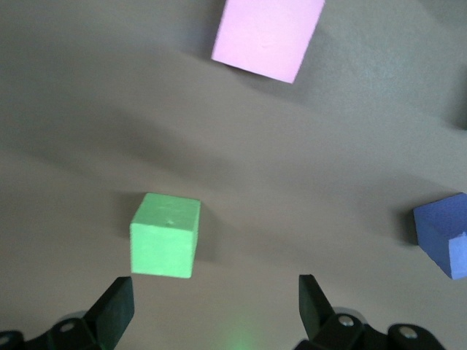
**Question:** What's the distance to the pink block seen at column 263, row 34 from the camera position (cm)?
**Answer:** 20 centimeters

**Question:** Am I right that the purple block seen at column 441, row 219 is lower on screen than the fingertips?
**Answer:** No

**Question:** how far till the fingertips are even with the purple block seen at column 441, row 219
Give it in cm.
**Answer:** 13 centimeters

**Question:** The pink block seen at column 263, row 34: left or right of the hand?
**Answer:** Right

